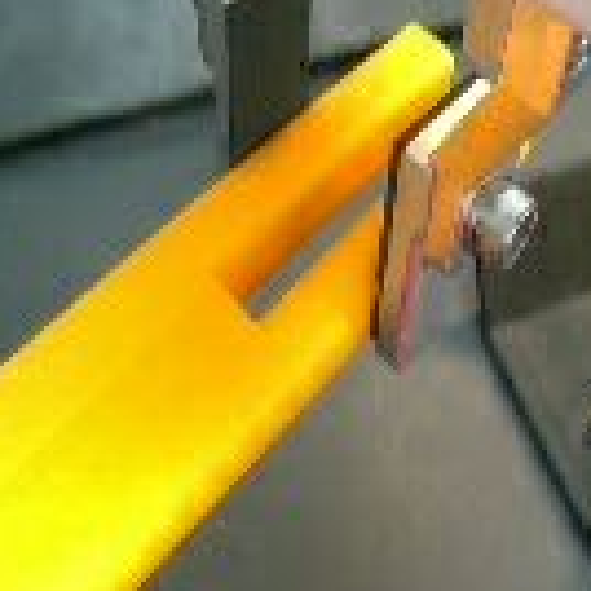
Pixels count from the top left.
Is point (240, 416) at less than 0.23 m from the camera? yep
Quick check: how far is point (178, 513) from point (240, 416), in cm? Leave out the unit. 1.8
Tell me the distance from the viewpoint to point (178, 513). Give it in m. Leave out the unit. 0.118
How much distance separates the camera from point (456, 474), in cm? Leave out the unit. 25.1
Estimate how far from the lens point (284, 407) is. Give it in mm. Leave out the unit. 133
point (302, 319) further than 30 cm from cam nope
